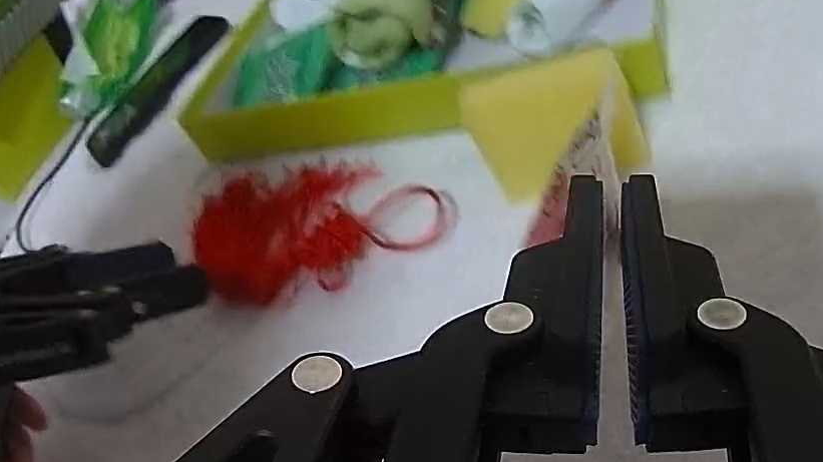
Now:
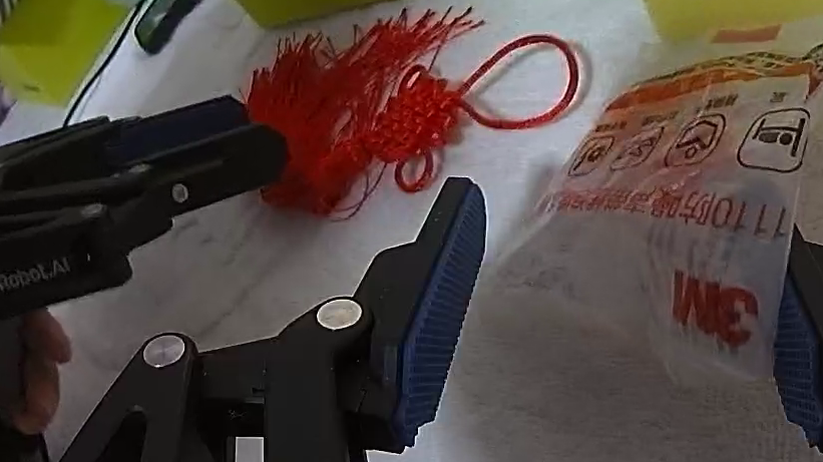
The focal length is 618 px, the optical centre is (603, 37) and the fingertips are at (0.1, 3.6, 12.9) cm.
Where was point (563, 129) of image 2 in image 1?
[436, 253]
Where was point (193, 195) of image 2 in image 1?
[150, 310]
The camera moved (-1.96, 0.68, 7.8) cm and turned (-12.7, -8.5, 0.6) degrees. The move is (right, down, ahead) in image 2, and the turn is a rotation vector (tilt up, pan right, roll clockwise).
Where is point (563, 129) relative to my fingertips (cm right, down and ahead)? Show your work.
Same point in image 1: (436, 253)
Lens distortion: too large to triangulate
Depth by eye ≈ 16.7 cm
Right of the camera = (x - centre x) * depth / focal length = (563 - 603) * 16.7 / 618 = -1.1 cm
Down from the camera = (y - centre y) * depth / focal length = (129 - 37) * 16.7 / 618 = 2.5 cm
Offset = (right, down, depth) - fingertips = (-1.1, 2.5, 16.7) - (0.1, 3.6, 12.9) = (-1.2, -1.1, 3.8) cm
Between the fingers? no
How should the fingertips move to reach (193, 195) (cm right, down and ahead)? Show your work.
Same point in image 1: (150, 310)
Lens distortion: too large to triangulate
Depth by eye ≈ 13.6 cm
Right of the camera ≈ -11.1 cm
Down from the camera ≈ 4.3 cm
Offset = (right, down, depth) - fingertips = (-11.1, 4.3, 13.6) - (0.1, 3.6, 12.9) = (-11.2, 0.7, 0.7) cm
Between the fingers? no
